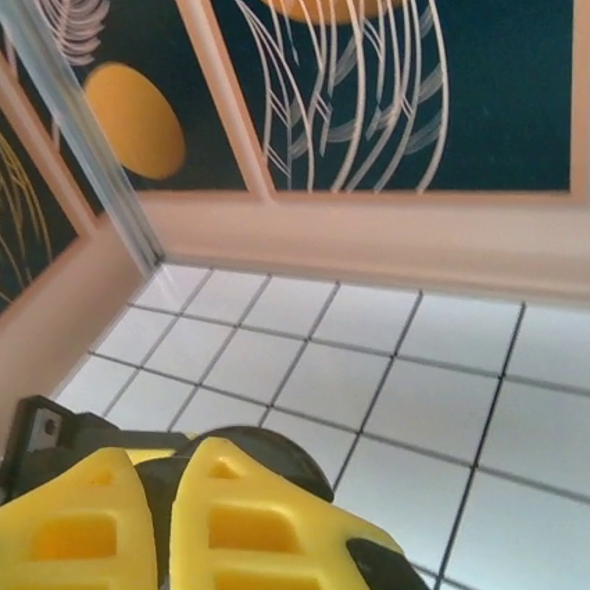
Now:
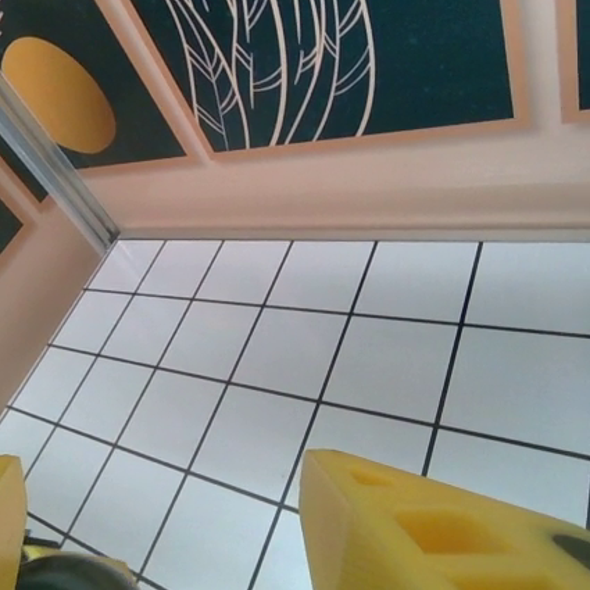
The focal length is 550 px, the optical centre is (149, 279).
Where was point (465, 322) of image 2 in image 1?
[506, 374]
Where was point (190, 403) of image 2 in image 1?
[231, 421]
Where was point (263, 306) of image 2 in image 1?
[308, 340]
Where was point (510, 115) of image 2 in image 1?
[566, 190]
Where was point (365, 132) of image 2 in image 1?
[427, 190]
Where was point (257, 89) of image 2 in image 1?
[330, 139]
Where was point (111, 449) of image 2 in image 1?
hidden
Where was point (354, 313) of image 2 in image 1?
[398, 355]
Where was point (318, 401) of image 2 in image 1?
[359, 433]
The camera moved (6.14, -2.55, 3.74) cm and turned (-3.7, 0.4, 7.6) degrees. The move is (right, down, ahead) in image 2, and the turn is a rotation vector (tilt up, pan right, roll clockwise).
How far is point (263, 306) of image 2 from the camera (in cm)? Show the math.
Match in image 1: (308, 340)
Lens distortion: small
Corrected for the turn = (308, 340) rotated by (3.7, -0.4, -7.6) degrees = (308, 283)
Disparity in x = 308 − 263 = 45 px
Pixels from centre = 308 − 149 = 159 px
Depth = (focal length × move right − pixels from centre × move ahead) / disparity = (550 × 6.14 − 159 × 3.74) / 45 = (3377 − 594.66) / 45 = 2782.34 / 45 = 61.8 cm
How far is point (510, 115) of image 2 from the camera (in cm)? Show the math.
Match in image 1: (566, 190)
Lens distortion: too large to triangulate
Depth ≈ 45.5 cm
